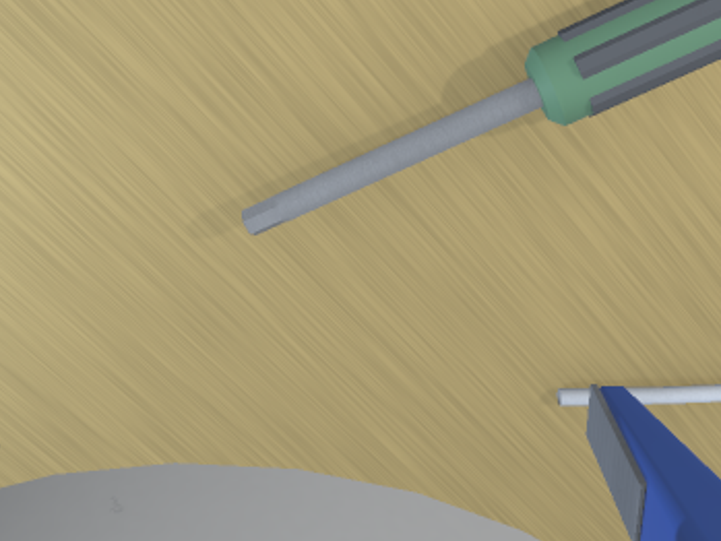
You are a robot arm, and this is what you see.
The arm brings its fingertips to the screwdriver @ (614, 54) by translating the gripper seven centimetres right, three centimetres up and ten centimetres forward.
